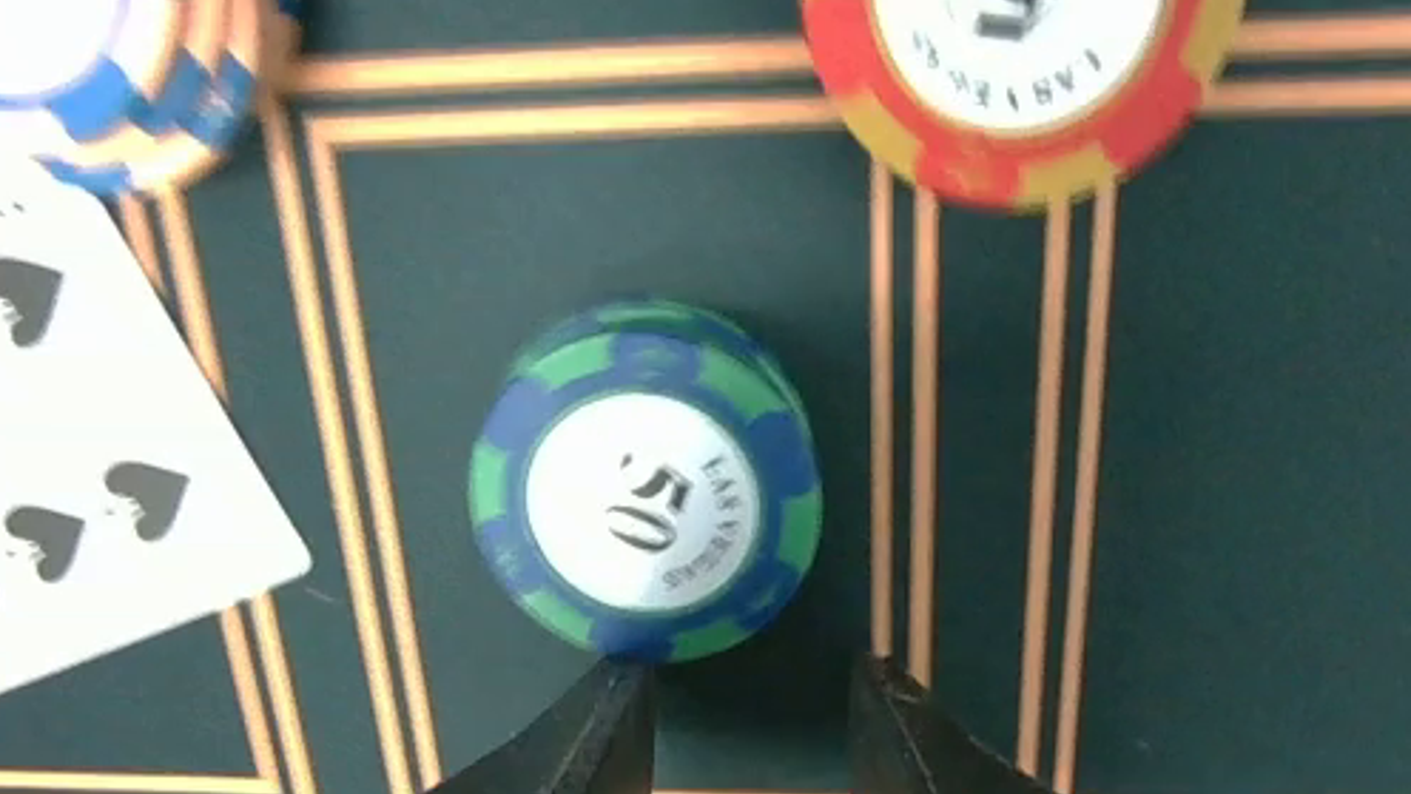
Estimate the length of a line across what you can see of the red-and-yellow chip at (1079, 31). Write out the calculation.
Physical span ≈ 3.9 cm
Edges: (806, 31), (1233, 31)
Span in pixels = 1233 − 806 = 427 px
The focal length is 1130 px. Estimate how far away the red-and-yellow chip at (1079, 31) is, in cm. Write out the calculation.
Depth = focal length × physical span ÷ span in pixels = 1130 × 3.9 ÷ 427 = 10.3 cm
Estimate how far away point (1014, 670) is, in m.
0.149
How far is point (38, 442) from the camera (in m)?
0.150
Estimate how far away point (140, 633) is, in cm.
16.1
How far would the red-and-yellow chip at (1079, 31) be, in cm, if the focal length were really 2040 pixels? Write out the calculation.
Depth = focal length × physical span ÷ span in pixels = 2040 × 3.9 ÷ 427 = 18.6 cm
